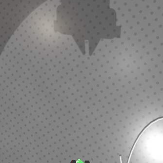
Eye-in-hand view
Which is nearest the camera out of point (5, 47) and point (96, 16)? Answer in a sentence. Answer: Comparing how far point (5, 47) and point (96, 16) are from the camera, the nearer is point (96, 16).
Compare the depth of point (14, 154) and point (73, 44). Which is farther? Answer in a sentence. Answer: Of point (14, 154) and point (73, 44), the one sitting further away is point (14, 154).
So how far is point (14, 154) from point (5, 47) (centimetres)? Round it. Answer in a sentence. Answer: Between point (14, 154) and point (5, 47), the distance is 23cm.
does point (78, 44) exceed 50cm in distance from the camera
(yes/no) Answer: No.
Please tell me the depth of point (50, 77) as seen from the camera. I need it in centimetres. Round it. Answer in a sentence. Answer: The camera sees point (50, 77) at a depth of 33cm.
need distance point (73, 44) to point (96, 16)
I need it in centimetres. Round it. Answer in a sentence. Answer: Between point (73, 44) and point (96, 16), the distance is 6cm.
